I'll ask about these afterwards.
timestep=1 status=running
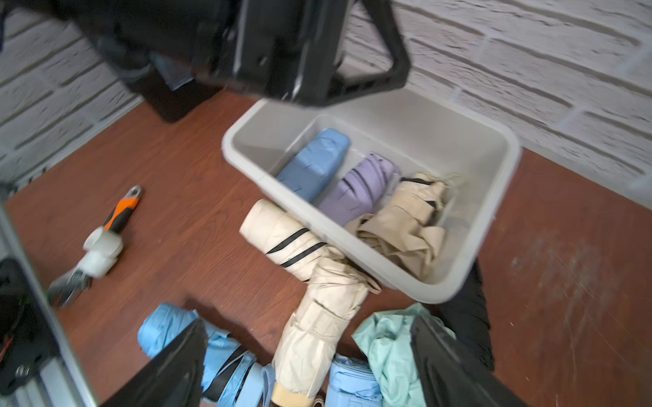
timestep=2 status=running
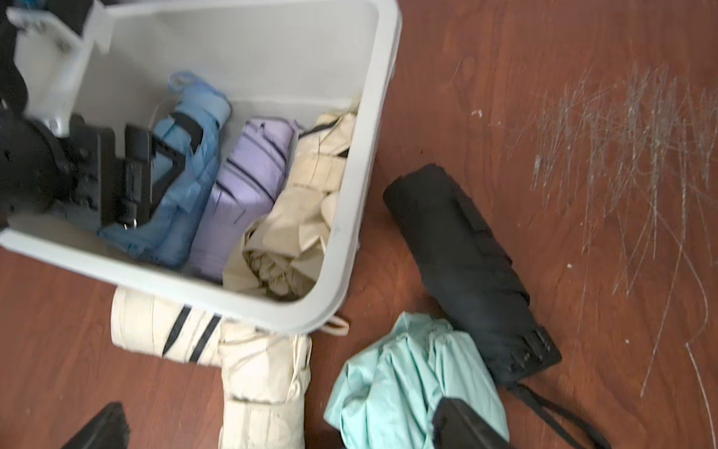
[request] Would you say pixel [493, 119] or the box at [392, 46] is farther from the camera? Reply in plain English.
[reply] Of pixel [493, 119] and the box at [392, 46], the one farther from the camera is pixel [493, 119].
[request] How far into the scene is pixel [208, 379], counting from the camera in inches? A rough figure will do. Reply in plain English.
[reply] From the viewpoint of this photo, pixel [208, 379] is 12 inches away.
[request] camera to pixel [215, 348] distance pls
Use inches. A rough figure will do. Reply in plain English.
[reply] The camera sees pixel [215, 348] at a depth of 11 inches.
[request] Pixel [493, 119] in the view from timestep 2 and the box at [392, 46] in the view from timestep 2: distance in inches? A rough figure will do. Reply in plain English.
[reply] The distance of pixel [493, 119] in the view from timestep 2 from the box at [392, 46] in the view from timestep 2 is about 6 inches.
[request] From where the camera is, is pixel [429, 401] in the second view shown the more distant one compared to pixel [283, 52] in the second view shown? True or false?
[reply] False
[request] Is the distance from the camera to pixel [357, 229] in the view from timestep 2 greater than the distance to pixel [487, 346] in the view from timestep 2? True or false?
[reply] False
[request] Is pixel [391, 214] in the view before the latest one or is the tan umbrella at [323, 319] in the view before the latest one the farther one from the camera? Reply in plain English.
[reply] Between pixel [391, 214] in the view before the latest one and the tan umbrella at [323, 319] in the view before the latest one, the object deeper in the scene is pixel [391, 214] in the view before the latest one.
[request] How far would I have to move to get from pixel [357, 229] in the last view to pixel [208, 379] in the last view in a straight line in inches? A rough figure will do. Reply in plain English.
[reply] The distance from pixel [357, 229] in the last view to pixel [208, 379] in the last view is 9 inches.
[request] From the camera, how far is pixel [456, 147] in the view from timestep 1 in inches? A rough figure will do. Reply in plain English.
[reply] Judging by eye, pixel [456, 147] in the view from timestep 1 is 13 inches from the camera.
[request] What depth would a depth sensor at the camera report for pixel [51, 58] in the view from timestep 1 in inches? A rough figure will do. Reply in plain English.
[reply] The photo places pixel [51, 58] in the view from timestep 1 at a depth of 17 inches.
